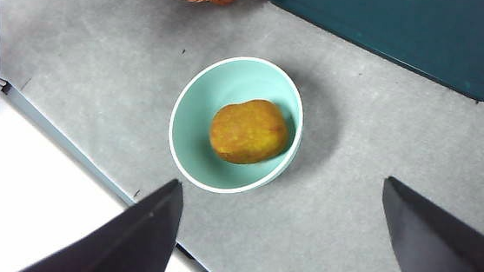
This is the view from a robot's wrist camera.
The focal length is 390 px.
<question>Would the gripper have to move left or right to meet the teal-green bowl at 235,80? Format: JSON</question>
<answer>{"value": "left"}</answer>
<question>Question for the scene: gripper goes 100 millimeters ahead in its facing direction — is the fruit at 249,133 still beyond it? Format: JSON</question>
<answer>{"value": true}</answer>
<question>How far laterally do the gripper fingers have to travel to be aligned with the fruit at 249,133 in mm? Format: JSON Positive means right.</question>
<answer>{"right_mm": -29}</answer>
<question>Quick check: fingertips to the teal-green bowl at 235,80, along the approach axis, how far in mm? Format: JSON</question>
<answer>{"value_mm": 253}</answer>
